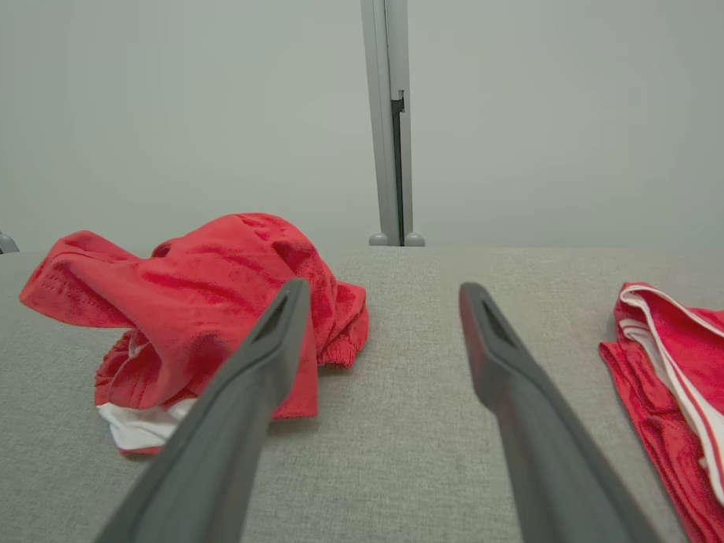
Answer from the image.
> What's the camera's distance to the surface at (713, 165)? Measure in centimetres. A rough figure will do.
56 cm.
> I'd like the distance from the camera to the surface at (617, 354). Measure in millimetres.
249 mm.
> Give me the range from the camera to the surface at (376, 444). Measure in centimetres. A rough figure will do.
22 cm.
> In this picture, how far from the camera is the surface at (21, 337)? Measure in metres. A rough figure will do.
0.36 m.
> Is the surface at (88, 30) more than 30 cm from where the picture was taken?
Yes.
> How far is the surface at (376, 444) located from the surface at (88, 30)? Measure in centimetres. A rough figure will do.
85 cm.
